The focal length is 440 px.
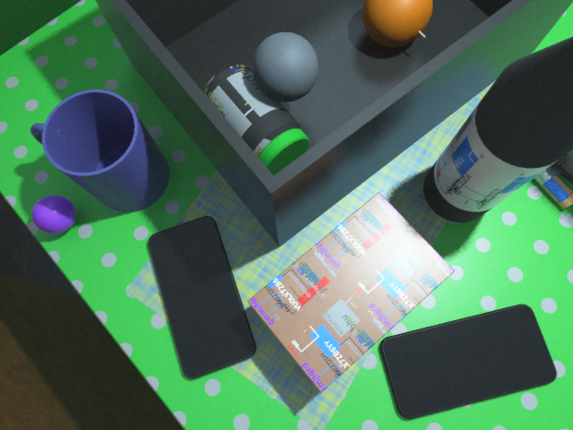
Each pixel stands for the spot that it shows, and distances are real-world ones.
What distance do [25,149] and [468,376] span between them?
54.5 cm

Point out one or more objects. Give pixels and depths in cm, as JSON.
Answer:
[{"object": "jar", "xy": [256, 117], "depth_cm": 44.6}, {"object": "phone", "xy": [466, 361], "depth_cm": 43.4}, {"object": "mug", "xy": [100, 142], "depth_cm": 49.2}, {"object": "ball", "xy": [285, 66], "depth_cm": 41.5}]

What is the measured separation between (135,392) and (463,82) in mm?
978

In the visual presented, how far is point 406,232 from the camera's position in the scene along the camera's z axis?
0.419 m

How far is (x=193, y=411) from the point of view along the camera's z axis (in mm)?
433

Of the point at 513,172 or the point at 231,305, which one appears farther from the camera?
the point at 231,305

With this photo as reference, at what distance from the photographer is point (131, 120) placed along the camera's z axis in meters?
0.459

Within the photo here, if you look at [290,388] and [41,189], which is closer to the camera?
[290,388]

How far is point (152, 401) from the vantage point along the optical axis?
109.7 cm

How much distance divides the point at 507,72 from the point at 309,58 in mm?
178

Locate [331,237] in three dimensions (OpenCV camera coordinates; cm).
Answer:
(4.3, 2.1, 41.9)

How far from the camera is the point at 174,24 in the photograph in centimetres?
53.6

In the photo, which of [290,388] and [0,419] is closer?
[290,388]

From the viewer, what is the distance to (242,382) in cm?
44.0

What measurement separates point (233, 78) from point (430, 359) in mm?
346

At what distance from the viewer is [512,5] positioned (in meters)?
0.362

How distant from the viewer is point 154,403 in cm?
109.9

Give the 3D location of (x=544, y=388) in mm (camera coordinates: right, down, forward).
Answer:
(254, 171, 433)
